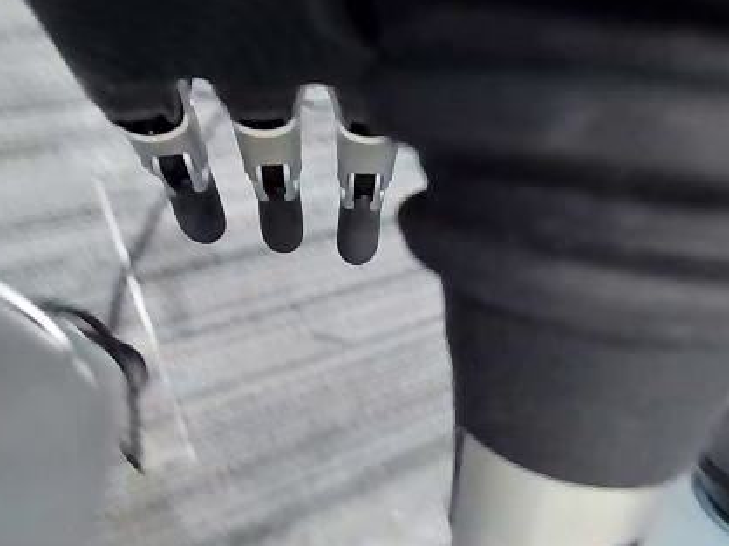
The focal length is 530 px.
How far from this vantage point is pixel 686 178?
47 mm

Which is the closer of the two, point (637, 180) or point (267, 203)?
point (637, 180)

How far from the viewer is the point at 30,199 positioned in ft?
2.023

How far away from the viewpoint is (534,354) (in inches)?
2.31

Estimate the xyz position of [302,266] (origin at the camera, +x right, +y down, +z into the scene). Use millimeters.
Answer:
(-81, -7, 681)

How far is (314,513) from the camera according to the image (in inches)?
24.86

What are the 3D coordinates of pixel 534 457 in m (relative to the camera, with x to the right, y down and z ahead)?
(0.022, 0.024, 0.065)

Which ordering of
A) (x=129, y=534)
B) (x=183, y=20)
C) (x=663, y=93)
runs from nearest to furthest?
(x=663, y=93), (x=183, y=20), (x=129, y=534)

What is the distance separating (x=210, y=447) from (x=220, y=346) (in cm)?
12.1

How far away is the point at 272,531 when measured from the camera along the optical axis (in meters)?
0.610

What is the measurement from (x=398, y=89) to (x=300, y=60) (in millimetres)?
20

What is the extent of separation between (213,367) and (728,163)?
62.5 cm

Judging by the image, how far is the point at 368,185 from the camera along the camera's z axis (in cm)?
16.6

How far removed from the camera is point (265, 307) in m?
0.655

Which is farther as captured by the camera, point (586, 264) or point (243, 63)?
point (243, 63)

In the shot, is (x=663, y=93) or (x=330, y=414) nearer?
(x=663, y=93)

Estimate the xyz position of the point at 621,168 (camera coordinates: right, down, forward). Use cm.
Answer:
(2.2, -0.9, 4.8)

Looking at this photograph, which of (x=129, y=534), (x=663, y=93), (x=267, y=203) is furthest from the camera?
(x=129, y=534)

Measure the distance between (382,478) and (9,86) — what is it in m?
0.653

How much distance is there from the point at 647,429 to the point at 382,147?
0.106m

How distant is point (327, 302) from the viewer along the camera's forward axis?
68.4cm

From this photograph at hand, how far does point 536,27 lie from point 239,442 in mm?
633

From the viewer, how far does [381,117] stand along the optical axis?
0.062m
